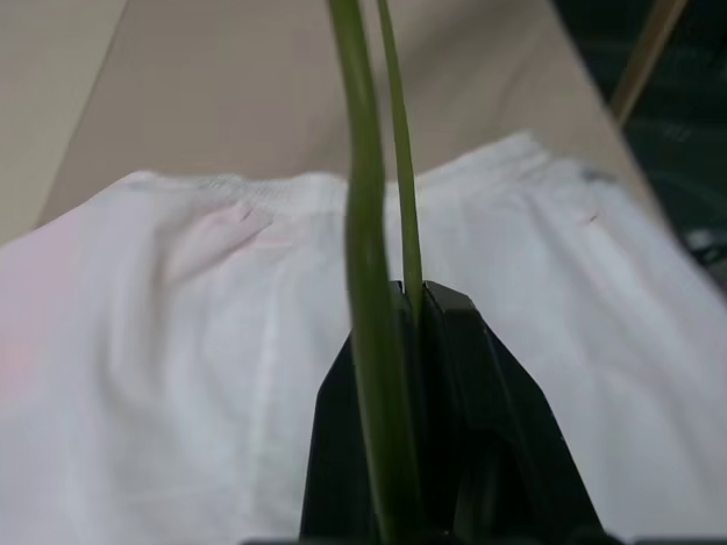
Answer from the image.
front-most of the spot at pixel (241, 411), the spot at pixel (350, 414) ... The spot at pixel (350, 414)
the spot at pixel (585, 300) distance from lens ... 0.220 meters
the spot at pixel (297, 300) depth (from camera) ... 0.220 meters
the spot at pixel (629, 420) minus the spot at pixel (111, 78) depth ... -0.179 meters
